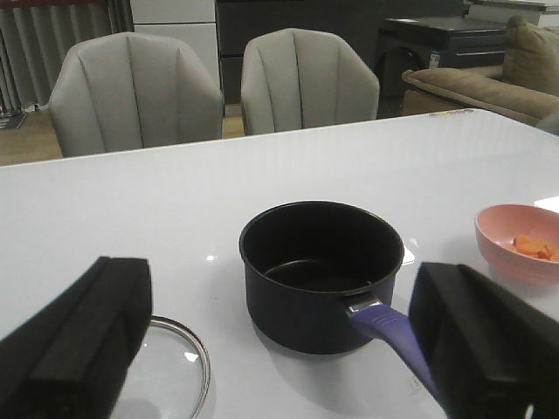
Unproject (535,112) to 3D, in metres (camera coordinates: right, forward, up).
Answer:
(0.843, 1.425, 0.257)

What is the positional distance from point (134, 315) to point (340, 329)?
33.7 cm

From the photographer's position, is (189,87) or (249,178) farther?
(189,87)

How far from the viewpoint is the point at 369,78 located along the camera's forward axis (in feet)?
4.661

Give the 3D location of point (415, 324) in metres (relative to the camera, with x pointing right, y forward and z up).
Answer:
(0.032, 0.102, -0.032)

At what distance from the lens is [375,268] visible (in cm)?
49.4

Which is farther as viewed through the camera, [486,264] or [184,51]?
[184,51]

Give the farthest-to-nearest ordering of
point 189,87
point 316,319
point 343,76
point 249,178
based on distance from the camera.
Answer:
point 343,76 → point 189,87 → point 249,178 → point 316,319

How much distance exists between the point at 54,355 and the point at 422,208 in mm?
667

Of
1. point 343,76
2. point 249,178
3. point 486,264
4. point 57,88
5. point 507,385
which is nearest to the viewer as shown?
point 507,385

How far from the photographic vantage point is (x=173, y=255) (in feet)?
1.882

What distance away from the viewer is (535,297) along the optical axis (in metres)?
0.496

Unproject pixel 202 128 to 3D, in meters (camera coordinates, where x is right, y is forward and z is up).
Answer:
(-0.245, 1.343, 0.193)

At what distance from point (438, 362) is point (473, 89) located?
1784 millimetres

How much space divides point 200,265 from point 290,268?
4.58 inches

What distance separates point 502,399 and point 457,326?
0.048 feet

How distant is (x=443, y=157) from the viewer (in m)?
0.870

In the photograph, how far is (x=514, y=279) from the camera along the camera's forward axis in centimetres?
52.3

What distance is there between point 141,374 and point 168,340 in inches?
1.73

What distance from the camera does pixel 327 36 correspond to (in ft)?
4.819

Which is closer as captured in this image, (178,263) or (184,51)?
(178,263)

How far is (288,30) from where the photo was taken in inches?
57.73

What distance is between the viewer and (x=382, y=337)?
12.93 inches
